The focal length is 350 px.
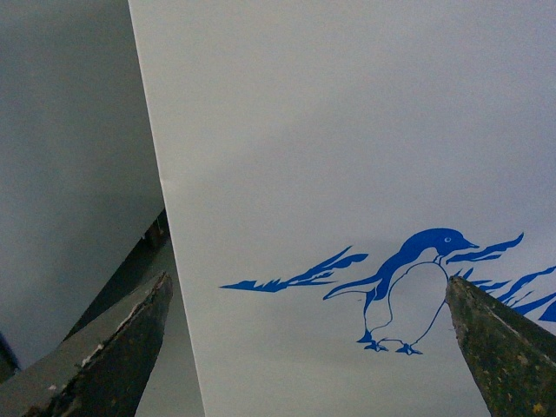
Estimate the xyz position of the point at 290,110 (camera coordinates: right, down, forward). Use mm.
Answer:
(7, -58, 195)

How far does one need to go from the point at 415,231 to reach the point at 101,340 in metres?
0.202

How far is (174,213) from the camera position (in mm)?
243

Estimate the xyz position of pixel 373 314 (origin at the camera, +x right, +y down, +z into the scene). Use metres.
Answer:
(0.074, 0.078, 0.270)

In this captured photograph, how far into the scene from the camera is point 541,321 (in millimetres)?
257

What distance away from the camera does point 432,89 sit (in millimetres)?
182

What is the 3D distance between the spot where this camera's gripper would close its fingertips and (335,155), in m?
0.121

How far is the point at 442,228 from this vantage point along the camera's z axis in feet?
0.735

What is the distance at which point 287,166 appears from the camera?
212 millimetres

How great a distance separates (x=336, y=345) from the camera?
29.4 cm

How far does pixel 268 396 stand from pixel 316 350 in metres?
0.090

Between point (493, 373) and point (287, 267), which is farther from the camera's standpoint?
point (287, 267)

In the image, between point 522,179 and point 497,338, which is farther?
point 522,179

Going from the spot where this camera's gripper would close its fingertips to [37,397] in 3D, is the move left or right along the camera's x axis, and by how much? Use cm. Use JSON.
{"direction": "left", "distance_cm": 4.9}

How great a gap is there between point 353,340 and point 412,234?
112mm

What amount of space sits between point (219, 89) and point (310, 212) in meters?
0.094

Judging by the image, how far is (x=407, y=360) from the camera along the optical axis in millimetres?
293

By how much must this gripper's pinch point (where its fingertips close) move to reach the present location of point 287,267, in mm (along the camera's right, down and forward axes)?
(-2, 18, 154)

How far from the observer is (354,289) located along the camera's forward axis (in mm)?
259

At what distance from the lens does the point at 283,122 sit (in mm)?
199

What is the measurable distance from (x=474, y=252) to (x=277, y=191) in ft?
0.454

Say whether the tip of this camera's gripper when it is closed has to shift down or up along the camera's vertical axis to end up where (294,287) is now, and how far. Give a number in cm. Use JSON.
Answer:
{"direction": "down", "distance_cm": 3.5}

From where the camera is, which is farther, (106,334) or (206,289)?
(206,289)

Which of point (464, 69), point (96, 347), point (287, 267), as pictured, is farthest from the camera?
point (287, 267)

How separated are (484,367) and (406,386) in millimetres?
264

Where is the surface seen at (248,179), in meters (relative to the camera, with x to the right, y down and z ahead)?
(-0.019, -0.022, 0.221)

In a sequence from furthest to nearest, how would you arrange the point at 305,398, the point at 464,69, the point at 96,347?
1. the point at 305,398
2. the point at 464,69
3. the point at 96,347
